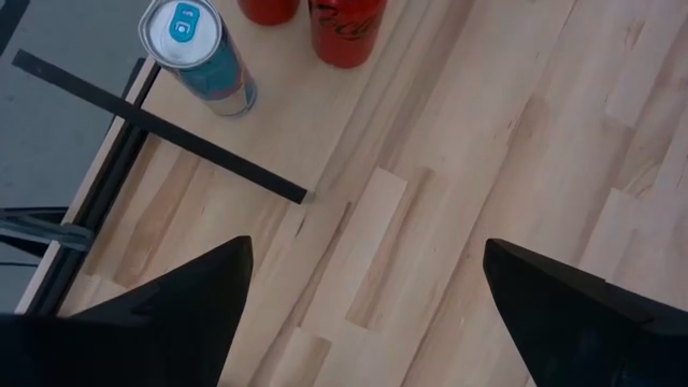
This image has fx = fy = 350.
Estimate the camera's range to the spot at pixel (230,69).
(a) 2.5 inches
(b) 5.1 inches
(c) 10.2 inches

c

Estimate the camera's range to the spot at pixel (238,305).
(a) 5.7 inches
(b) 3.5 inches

b

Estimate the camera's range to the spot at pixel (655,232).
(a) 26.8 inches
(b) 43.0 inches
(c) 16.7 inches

c

